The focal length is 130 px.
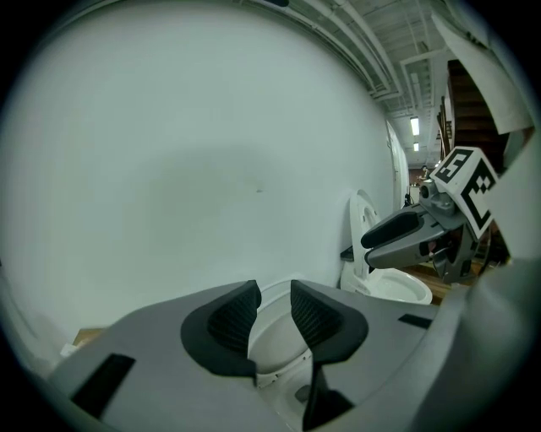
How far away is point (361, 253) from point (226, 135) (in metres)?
0.92

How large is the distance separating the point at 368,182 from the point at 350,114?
680 millimetres

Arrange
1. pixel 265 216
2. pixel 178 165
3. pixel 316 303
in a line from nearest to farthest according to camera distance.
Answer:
pixel 316 303
pixel 178 165
pixel 265 216

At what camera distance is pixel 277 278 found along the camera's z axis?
566 mm

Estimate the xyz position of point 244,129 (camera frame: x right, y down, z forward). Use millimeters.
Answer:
(-110, -339, 427)

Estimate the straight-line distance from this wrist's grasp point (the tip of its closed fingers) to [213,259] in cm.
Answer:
38.5

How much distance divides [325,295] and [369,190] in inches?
57.84

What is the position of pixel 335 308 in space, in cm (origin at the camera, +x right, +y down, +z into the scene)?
(3.0, 4.5, 5.2)

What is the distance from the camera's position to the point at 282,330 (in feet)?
1.00

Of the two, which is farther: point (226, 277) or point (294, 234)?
point (294, 234)

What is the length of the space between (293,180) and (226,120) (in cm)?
37.1

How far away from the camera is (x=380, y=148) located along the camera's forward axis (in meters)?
1.40

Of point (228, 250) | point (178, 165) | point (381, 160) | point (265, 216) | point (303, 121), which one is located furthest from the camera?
point (381, 160)

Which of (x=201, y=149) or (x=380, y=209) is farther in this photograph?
(x=380, y=209)

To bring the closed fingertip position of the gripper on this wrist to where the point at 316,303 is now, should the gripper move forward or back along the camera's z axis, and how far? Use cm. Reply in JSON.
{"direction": "back", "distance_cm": 4.3}

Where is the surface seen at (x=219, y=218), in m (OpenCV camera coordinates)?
(-0.184, 0.004, 0.415)

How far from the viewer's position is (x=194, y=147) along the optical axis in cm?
34.7

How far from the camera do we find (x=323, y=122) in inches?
26.07

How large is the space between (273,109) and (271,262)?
0.70m

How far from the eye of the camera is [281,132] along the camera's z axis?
51.4 centimetres

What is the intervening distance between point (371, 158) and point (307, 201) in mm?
1215

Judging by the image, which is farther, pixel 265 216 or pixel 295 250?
pixel 295 250

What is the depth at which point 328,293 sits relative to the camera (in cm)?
6.9

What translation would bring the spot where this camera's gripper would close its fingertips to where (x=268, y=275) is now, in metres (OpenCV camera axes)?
(-0.030, 0.204, 0.428)

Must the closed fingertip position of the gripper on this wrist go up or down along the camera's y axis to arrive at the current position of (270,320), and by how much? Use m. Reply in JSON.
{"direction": "down", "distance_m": 0.216}

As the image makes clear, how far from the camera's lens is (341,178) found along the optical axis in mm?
788

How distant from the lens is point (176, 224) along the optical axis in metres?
0.34
